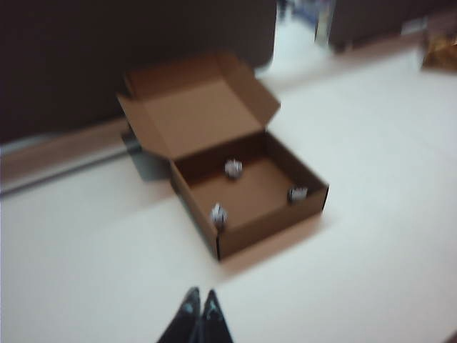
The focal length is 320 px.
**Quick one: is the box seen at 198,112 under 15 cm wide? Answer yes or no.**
no

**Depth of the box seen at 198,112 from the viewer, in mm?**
Maybe 658 mm.

